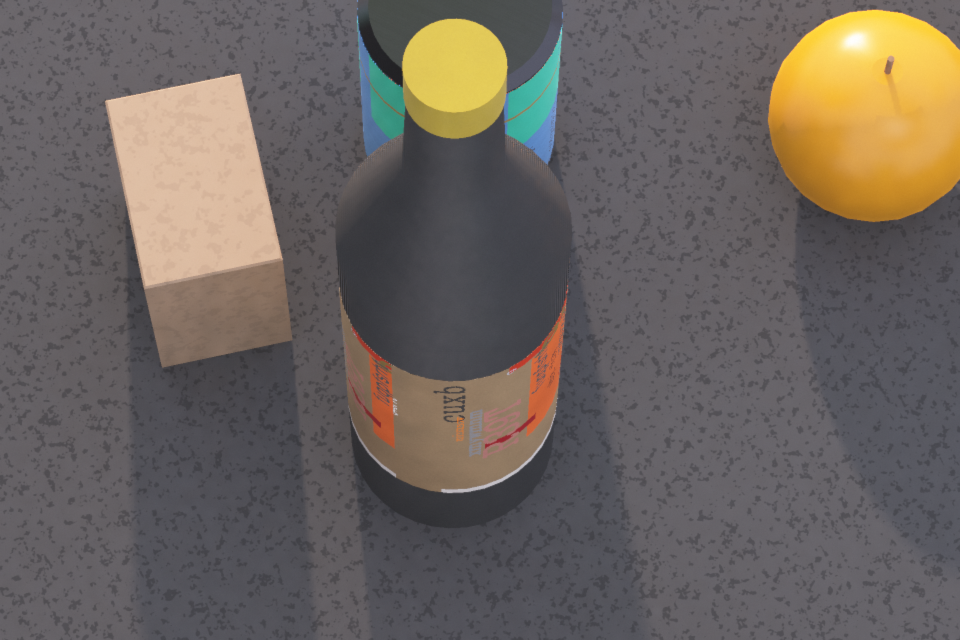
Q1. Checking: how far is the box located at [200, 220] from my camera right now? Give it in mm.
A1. 1111 millimeters

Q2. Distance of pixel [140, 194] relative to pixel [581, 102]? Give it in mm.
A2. 196 millimeters

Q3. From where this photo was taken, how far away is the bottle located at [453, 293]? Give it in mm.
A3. 963 millimeters

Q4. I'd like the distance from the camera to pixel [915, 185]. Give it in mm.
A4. 1148 millimeters

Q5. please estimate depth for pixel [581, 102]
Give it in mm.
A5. 1217 millimeters

